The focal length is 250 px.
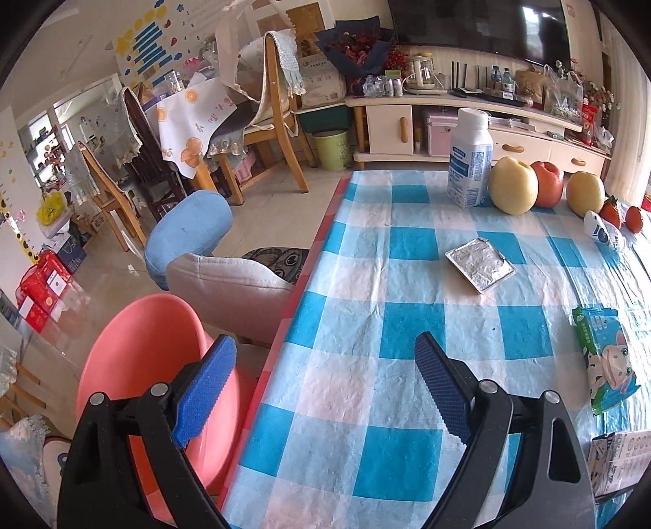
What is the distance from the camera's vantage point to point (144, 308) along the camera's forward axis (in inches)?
8.68

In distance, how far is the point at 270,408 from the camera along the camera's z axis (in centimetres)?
17.1

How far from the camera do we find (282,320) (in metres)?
0.242

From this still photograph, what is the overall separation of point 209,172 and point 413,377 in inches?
55.76

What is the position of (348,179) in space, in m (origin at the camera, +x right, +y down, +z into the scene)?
(0.036, -0.156, 0.415)

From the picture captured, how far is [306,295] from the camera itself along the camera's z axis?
0.241 metres

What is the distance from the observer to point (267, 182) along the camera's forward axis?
156.6 centimetres

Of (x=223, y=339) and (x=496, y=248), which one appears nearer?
(x=223, y=339)

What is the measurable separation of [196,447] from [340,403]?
110 millimetres

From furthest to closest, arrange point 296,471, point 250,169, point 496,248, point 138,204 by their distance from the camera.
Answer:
point 250,169, point 138,204, point 496,248, point 296,471

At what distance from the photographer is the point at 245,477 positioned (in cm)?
13.1

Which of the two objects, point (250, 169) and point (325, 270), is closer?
point (325, 270)

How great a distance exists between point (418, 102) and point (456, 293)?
121.0cm

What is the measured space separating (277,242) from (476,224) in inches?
36.58

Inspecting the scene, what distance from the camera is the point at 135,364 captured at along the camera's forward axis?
0.746ft

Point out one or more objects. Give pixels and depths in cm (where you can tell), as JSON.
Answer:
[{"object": "pink bin", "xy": [163, 366], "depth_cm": 25.7}, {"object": "green wipes wrapper", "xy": [606, 358]}, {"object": "flat foil packet", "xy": [480, 265], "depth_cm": 22.1}]

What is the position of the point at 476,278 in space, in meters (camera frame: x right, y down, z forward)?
(0.145, 0.009, 0.214)

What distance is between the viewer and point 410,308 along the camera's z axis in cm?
21.8
